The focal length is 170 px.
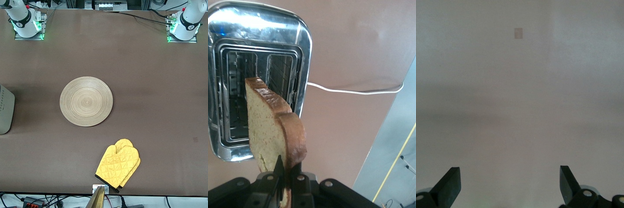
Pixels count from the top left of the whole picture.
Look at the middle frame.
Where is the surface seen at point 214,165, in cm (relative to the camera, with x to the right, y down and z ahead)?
(-28.8, 18.2, 47.6)

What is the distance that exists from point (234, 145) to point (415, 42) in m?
0.675

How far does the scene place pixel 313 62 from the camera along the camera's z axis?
47.2 centimetres

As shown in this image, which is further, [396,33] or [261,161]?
[396,33]

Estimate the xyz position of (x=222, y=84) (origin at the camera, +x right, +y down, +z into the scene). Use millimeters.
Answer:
(-121, -27, 220)

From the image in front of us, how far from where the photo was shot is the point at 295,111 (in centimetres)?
29.3

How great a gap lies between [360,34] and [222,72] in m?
0.420

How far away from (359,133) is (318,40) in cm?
44.7

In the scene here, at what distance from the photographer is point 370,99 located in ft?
2.149

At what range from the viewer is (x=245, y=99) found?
0.986 feet

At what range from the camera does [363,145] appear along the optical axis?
79.0 cm

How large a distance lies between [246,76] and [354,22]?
0.358 meters

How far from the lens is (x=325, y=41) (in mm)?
458

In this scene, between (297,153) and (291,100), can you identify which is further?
(291,100)

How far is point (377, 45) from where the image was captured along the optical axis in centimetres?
54.7

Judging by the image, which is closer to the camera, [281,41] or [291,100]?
[281,41]

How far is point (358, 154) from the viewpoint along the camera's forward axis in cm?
80.8
